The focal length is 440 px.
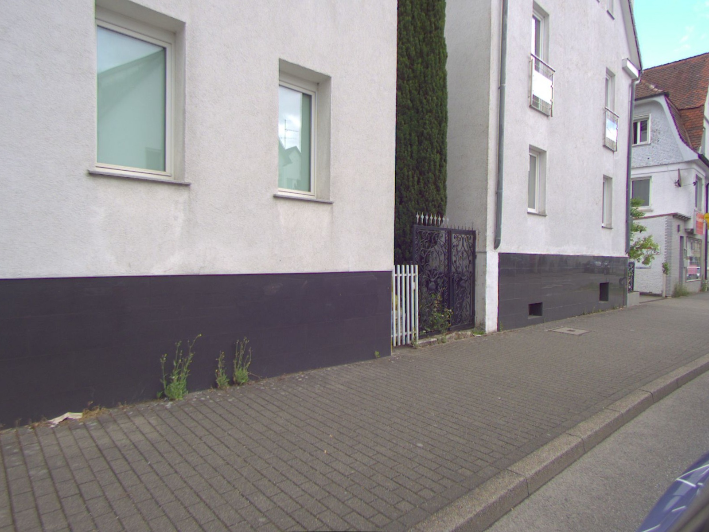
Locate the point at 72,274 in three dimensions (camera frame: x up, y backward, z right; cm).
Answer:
(-7, -351, -231)

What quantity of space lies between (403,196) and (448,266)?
1.41m

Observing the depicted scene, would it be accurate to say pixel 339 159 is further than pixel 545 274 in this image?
No

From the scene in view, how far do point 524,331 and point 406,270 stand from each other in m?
3.22

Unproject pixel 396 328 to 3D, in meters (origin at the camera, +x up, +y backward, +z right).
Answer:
(-0.93, -6.87, 0.65)

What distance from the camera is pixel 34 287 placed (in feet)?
10.9

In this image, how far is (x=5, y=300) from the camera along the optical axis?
317 centimetres

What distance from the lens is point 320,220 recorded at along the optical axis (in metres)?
5.30

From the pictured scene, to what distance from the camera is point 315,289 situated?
525 centimetres

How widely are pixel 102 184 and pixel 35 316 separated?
3.76 ft

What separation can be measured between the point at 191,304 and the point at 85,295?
36.2 inches

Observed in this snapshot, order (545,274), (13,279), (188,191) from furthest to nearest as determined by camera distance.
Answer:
1. (545,274)
2. (188,191)
3. (13,279)

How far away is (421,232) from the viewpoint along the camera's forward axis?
7.51 m

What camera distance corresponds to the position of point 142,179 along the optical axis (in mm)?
3875

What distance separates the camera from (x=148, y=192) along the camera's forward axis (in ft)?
12.8

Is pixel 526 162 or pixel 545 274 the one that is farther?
pixel 545 274

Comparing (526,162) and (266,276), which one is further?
(526,162)

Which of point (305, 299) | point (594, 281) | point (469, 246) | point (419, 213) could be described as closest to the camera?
point (305, 299)

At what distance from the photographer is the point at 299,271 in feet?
16.7

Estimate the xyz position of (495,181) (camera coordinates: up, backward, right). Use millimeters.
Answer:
(1520, -8349, 2638)

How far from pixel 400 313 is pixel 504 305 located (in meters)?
3.00

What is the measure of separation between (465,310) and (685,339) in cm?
407

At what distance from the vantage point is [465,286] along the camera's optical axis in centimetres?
808
